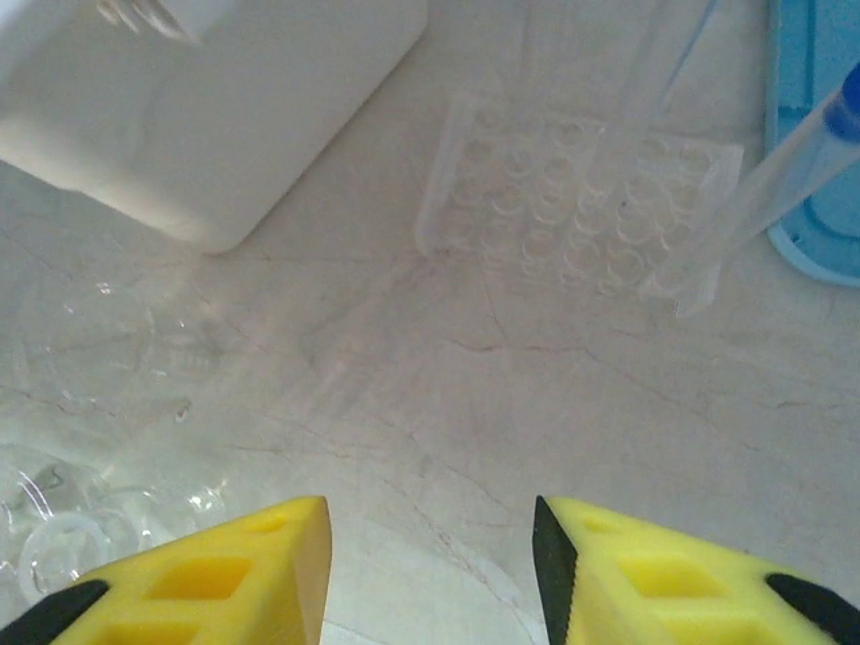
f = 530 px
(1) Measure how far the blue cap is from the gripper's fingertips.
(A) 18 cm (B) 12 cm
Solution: (B)
